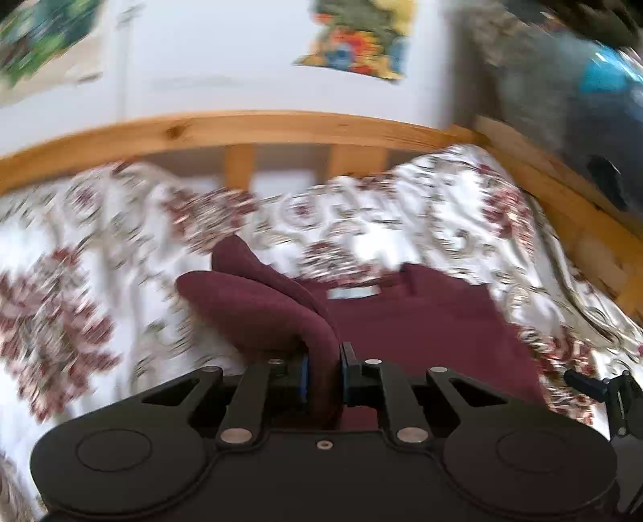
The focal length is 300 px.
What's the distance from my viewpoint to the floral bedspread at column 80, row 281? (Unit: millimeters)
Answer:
About 251 millimeters.
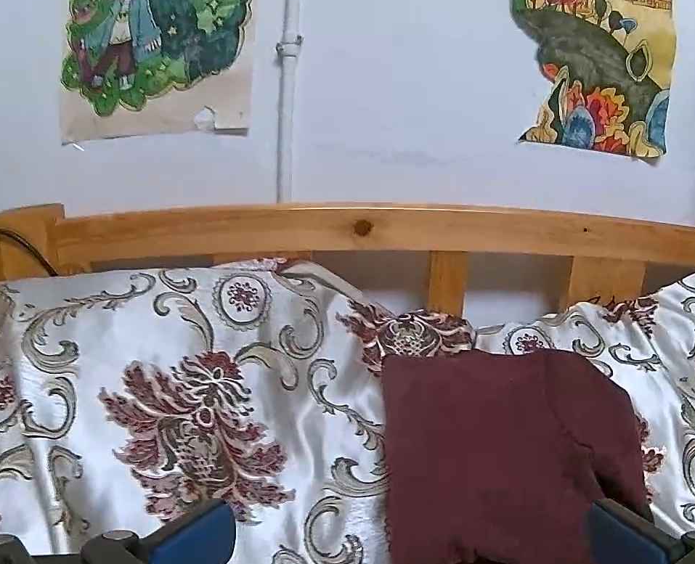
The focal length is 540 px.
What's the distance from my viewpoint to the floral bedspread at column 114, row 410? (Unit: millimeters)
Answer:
About 375 millimeters.
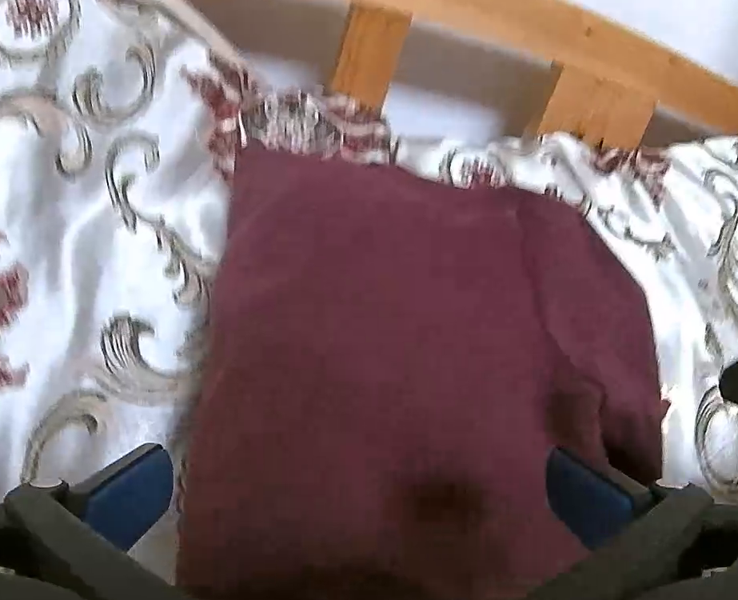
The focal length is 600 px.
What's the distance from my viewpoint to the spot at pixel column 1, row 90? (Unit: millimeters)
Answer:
About 258 millimeters.
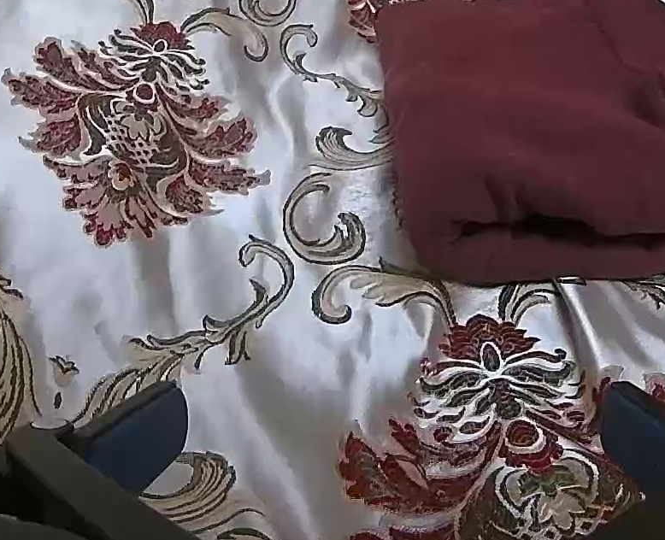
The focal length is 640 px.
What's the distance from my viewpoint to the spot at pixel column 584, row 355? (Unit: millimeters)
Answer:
About 267 millimeters.
